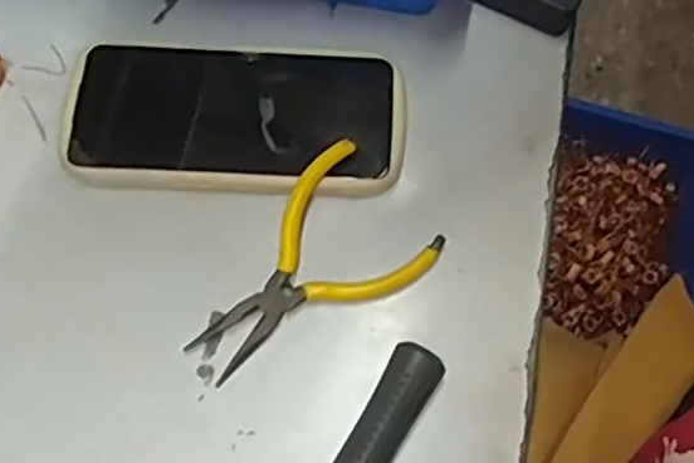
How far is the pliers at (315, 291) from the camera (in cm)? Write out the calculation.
Edges: (185, 351), (445, 239)
Real span across the view: about 13.2 cm
Span in the image = sqrt((445 - 185)^2 + (351 - 239)^2) = 283 px
Focal length: about 780 px
Distance = focal length * real span / span in the image = 780 * 13.2 / 283 = 36.4 cm
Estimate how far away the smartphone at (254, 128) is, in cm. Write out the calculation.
Edges: (64, 111), (405, 126)
Real span across the view: about 17.3 cm
Span in the image = sqrt((405 - 64)^2 + (126 - 111)^2) = 341 px
Distance = focal length * real span / span in the image = 780 * 17.3 / 341 = 39.6 cm
